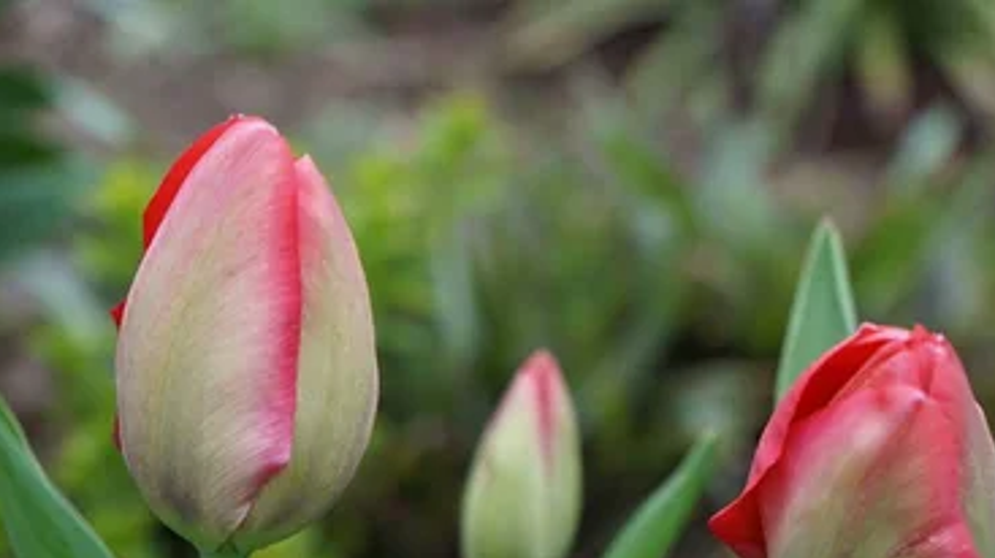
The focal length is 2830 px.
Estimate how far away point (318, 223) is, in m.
0.39
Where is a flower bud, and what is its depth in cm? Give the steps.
Position in the image: (242, 345)
Edges: (242, 545), (248, 117)
Apparent span = √((248 − 242)² + (545 − 117)²) = 428 px
True span ≈ 5.8 cm
Depth = focal length × true span ÷ apparent span = 2830 × 5.8 ÷ 428 = 38.4 cm
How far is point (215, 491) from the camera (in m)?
0.39
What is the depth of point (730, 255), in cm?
113.4
